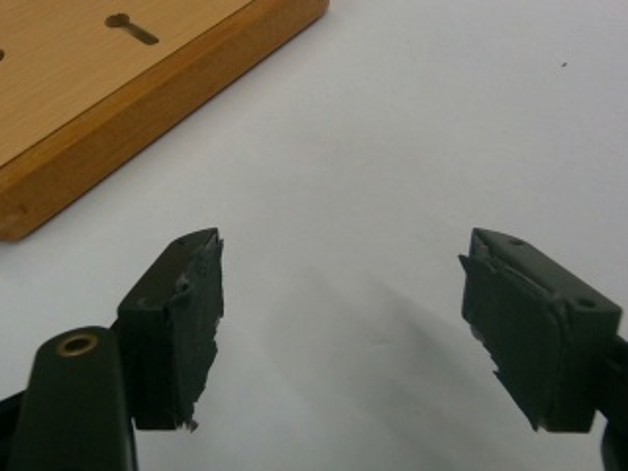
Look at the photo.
### Give me the range from the camera to the spot at pixel (593, 214). Use inches. Answer in a sentence.
The camera is 5.6 inches from the spot at pixel (593, 214).

### What is the depth value of the spot at pixel (212, 140)? Use inches. Tell me briefly.
Around 6.3 inches.

### Estimate depth: the board @ (77, 89). Use inches. Tell me briefly.
About 5.7 inches.

### How far into the scene is the spot at pixel (454, 167), counting from the camera? Use inches. Tell me briefly.
Maybe 6.0 inches.

### how far away is the spot at pixel (120, 177) from the camera in this shot
Use inches. Answer in a sentence.
The spot at pixel (120, 177) sits about 6.0 inches away.

### Depth to the spot at pixel (523, 89), please. Use inches. Answer in a sentence.
It's about 6.8 inches away.

